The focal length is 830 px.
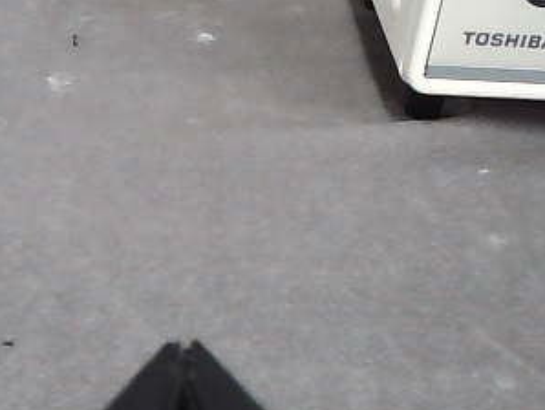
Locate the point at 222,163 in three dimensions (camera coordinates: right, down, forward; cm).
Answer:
(-2.3, -1.9, 37.6)

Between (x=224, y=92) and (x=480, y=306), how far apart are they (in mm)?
179

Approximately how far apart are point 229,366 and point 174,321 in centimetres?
2.8

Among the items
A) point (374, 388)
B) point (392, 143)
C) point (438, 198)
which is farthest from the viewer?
point (392, 143)

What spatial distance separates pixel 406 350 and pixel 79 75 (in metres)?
0.233

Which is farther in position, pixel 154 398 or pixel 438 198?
pixel 438 198

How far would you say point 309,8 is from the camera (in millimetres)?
530

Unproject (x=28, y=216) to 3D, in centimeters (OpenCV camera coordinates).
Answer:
(-9.9, 0.5, 32.9)

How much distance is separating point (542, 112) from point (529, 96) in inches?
1.63

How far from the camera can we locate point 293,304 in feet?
1.000

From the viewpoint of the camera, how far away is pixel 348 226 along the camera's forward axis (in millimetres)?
348

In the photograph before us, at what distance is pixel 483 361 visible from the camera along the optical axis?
0.293 metres

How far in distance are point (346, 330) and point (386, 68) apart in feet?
0.692

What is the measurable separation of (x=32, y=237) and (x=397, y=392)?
149 mm

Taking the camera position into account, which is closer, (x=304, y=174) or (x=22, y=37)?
(x=304, y=174)

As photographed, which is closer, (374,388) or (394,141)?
(374,388)

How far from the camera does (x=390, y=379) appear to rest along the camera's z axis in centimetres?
28.1

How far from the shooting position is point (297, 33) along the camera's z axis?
0.497 meters

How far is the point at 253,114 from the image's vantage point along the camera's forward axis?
0.414 meters

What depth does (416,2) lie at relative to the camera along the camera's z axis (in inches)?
15.46

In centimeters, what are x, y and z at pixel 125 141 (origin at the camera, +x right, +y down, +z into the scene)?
(-6.8, -2.9, 38.2)

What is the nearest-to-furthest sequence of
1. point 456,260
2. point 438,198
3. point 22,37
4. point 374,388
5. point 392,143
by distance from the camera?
point 374,388 → point 456,260 → point 438,198 → point 392,143 → point 22,37

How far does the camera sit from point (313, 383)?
27.6cm
